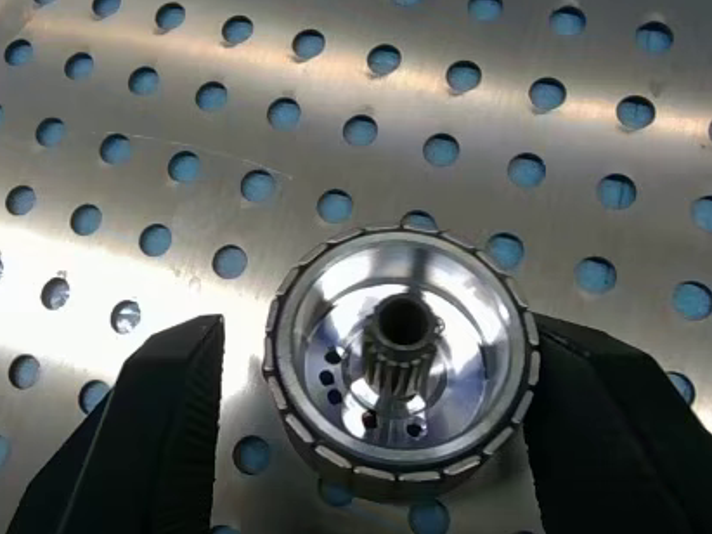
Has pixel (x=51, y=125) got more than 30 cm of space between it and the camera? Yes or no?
No
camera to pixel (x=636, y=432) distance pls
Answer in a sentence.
It's 7.2 cm away.
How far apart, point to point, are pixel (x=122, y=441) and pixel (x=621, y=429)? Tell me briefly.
About 5.2 cm.
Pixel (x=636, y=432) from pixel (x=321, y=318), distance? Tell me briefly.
Roughly 4.5 cm.
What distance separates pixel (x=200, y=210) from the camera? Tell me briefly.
15.2 cm, roughly.
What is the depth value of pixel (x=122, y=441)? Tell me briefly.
Around 6.8 cm.
